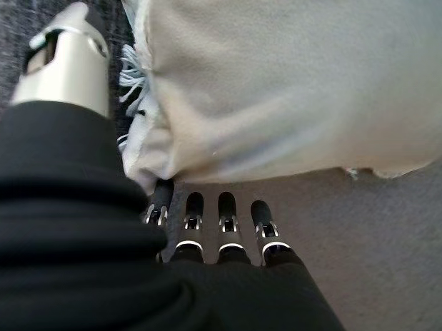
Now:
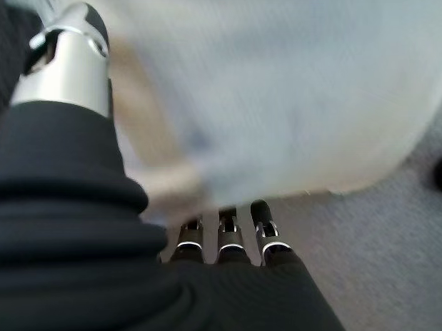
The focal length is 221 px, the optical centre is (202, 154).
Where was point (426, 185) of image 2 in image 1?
out of view
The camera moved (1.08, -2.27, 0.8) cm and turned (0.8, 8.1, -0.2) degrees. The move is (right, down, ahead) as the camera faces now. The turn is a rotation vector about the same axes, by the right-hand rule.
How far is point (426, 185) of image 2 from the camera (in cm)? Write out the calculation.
Match in image 1: out of view, so can't triangulate
Depth ≈ 28.9 cm
